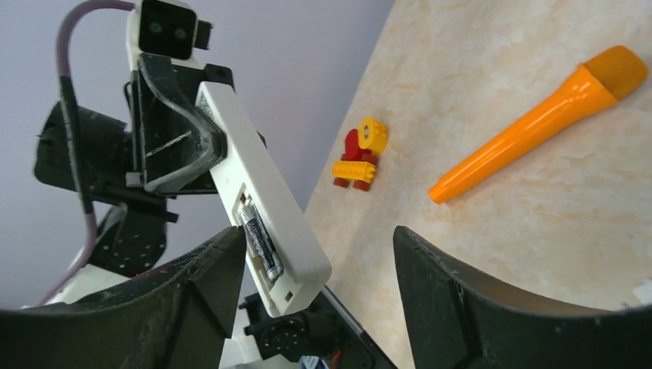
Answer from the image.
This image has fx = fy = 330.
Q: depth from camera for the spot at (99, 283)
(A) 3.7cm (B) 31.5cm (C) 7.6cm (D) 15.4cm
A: B
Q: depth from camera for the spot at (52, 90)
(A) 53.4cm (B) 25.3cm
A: A
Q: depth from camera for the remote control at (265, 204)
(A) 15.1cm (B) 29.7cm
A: A
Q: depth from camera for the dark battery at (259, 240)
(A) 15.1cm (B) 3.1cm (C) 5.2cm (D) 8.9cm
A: A
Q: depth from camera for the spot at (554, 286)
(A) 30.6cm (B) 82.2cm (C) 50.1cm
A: A
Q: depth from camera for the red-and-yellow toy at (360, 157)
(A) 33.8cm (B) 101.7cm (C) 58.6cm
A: C
